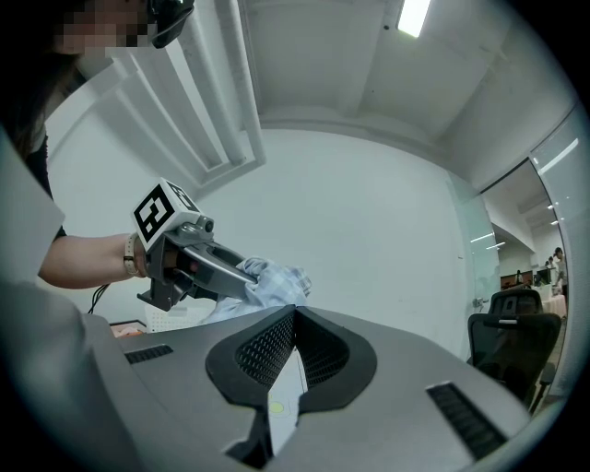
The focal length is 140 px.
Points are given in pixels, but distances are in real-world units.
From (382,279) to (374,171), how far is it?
0.865 metres

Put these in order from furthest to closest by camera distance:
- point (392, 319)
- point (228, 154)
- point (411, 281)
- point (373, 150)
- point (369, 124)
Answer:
point (369, 124) → point (373, 150) → point (228, 154) → point (411, 281) → point (392, 319)

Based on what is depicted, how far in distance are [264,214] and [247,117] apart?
624 mm

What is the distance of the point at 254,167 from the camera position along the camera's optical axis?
1028 mm

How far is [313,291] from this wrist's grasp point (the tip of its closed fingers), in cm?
71.1

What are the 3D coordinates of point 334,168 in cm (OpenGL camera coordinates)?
(30.1, 53.3, -101.7)

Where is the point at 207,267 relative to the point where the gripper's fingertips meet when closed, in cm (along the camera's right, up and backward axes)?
(-9.0, 1.7, -3.1)

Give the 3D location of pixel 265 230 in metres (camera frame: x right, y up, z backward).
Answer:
(-0.191, 0.030, -0.869)

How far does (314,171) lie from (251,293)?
1049 millimetres

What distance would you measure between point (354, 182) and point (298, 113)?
4.392 ft

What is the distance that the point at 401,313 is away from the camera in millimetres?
695

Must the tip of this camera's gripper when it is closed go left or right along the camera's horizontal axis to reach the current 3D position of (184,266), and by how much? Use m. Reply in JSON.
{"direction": "left", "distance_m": 0.124}

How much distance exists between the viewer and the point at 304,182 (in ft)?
3.192

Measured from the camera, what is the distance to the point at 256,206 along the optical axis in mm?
920

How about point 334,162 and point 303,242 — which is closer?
point 303,242

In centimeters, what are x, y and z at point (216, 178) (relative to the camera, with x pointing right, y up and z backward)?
(-65.9, 47.3, -101.0)

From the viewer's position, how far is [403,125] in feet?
4.780

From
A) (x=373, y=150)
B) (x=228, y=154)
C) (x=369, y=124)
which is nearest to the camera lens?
(x=228, y=154)

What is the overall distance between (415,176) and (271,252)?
144.7 centimetres

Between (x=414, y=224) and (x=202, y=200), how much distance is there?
1.647 metres

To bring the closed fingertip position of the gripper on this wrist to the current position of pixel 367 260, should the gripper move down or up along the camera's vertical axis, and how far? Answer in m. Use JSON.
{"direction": "down", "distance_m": 0.101}

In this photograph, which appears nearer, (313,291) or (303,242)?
(313,291)

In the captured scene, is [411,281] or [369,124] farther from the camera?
[369,124]

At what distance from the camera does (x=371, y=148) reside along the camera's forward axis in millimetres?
1103

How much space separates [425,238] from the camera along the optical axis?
842 millimetres

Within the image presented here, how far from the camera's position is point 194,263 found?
136mm

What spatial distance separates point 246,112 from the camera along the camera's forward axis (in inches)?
24.98
